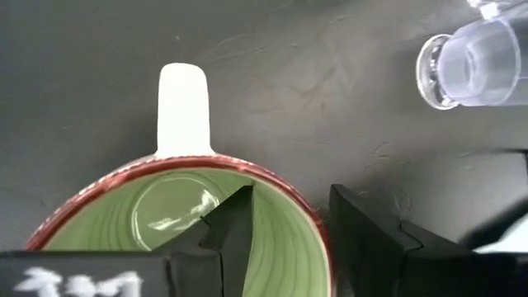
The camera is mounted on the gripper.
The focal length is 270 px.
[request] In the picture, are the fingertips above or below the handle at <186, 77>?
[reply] below
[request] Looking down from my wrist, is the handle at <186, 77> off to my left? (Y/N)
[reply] Y
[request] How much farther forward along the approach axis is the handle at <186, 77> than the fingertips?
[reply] 7.8 centimetres
